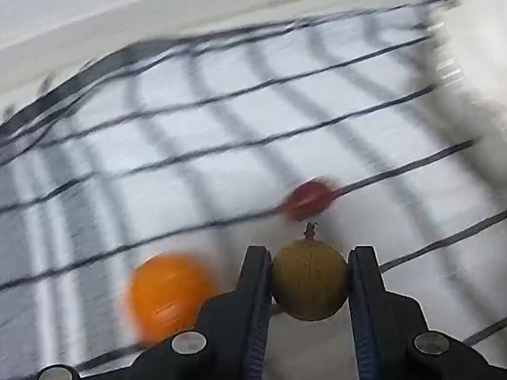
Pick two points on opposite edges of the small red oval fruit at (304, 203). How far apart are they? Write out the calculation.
Actual span ≈ 3.2 cm
Opposite edges: (286, 218), (330, 183)
Apparent span = √((330 - 286)² + (218 - 183)²) = 56 px
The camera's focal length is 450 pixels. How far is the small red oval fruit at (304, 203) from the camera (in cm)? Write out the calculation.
Depth = focal length × actual span / apparent span = 450 × 3.2 / 56 = 25.7 cm
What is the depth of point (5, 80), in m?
0.35
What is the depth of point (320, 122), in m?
0.32
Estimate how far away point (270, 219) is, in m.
0.26
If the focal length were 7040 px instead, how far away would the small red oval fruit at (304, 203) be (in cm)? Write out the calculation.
Depth = focal length × actual span / apparent span = 7040 × 3.2 / 56 = 402.3 cm
